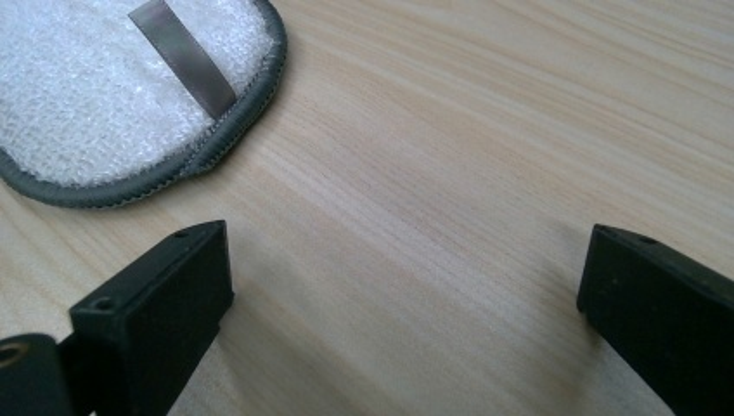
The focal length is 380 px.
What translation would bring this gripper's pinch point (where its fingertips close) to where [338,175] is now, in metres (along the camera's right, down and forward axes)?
(-0.017, -0.016, 0.004)

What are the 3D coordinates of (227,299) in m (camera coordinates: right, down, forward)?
(-0.036, 0.023, 0.096)

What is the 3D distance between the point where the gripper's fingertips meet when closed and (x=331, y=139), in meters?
0.037

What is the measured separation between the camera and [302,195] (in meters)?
0.113

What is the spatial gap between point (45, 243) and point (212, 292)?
66 millimetres

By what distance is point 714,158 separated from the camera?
119 millimetres

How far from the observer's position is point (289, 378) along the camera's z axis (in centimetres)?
9.0

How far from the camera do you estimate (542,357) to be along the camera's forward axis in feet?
0.303

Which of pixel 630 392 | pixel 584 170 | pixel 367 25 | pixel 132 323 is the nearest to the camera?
pixel 132 323

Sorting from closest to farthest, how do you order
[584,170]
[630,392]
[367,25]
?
1. [630,392]
2. [584,170]
3. [367,25]

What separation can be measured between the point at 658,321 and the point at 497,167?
0.207 feet

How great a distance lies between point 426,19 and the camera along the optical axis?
0.151 metres

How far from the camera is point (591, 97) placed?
0.131m

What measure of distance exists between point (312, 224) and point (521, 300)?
0.061m

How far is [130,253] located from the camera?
0.104m

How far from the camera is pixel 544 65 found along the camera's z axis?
0.138 meters

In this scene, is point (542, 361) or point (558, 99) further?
point (558, 99)

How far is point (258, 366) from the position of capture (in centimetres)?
9.1

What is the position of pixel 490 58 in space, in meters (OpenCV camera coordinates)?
(0.046, -0.056, 0.140)

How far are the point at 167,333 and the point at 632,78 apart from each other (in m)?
0.163

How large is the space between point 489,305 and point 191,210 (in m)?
0.088

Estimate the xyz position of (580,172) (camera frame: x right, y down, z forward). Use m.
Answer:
(0.067, -0.011, 0.117)

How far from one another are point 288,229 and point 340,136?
0.036 meters

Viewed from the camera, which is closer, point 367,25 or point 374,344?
point 374,344

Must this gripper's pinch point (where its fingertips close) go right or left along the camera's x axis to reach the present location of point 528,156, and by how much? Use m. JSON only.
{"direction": "right", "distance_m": 0.043}

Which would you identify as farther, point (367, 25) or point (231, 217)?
point (367, 25)

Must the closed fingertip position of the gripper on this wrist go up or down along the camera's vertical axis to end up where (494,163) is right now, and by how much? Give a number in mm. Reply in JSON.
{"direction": "up", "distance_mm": 20}
